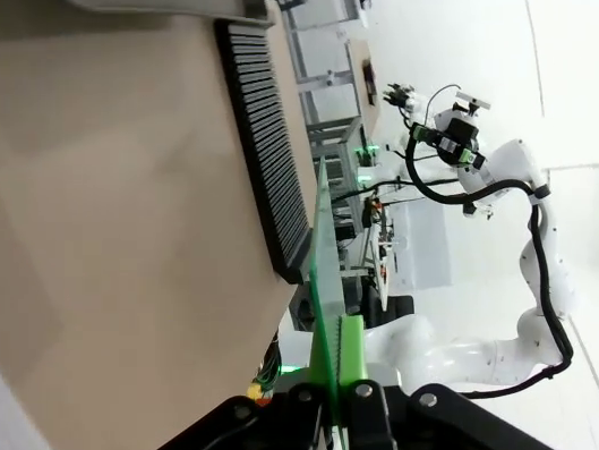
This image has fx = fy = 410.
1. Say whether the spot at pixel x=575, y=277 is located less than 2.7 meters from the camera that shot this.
Nope
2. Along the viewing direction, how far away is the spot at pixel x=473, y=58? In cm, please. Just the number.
360.5
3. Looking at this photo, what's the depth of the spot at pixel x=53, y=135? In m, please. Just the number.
0.282
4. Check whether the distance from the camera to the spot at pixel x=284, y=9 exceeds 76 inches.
Yep
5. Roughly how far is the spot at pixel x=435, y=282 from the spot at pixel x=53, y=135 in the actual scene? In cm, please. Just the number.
246.7
